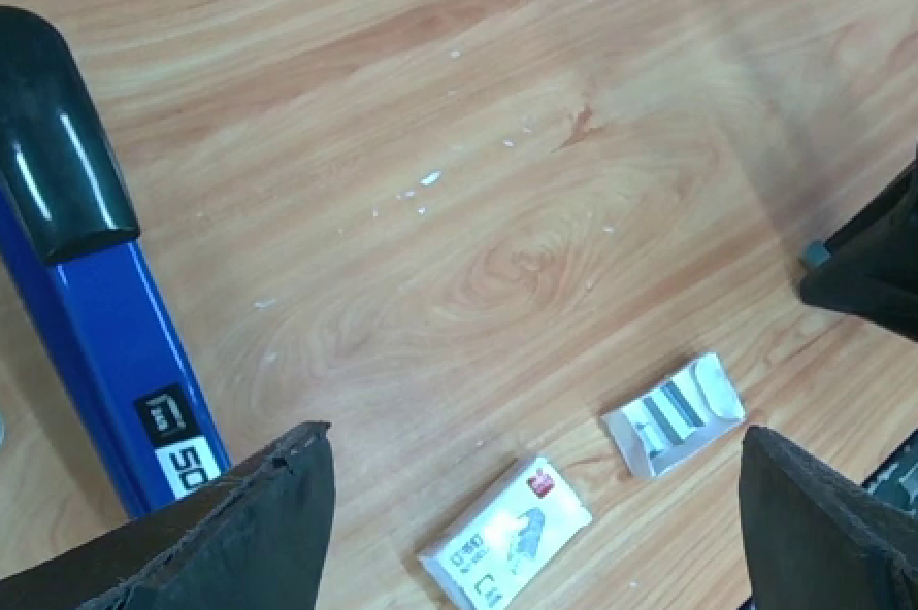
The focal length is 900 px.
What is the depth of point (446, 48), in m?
0.348
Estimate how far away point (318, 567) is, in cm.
14.0
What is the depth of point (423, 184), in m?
0.333
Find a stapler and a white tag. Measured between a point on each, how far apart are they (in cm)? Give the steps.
Stapler: at (95, 339), depth ≈ 22.8 cm
White tag: at (504, 540), depth ≈ 30.3 cm
Offset across the image ≈ 12.3 cm
Depth offset = 30.3 − 22.8 = 7.5 cm
Straight-line distance = √(offset across the image² + depth offset²) = √(12.3² + 7.5²) = 14.4 cm
